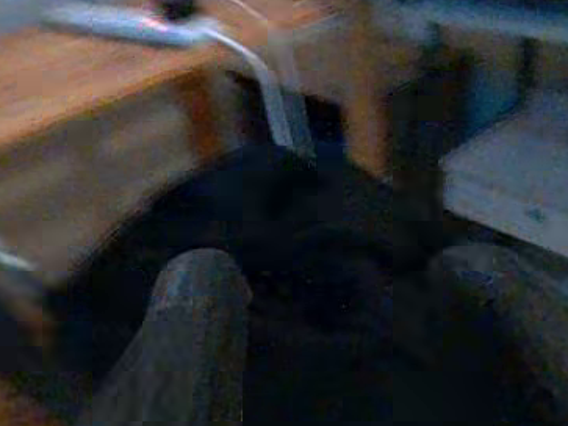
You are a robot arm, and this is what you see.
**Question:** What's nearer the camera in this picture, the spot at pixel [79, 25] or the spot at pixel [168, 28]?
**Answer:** spot at pixel [168, 28]

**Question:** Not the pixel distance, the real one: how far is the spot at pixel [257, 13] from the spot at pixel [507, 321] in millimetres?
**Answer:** 819

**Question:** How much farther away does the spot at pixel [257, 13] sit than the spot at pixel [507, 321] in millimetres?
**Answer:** 769

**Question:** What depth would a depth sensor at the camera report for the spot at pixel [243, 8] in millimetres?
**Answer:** 869

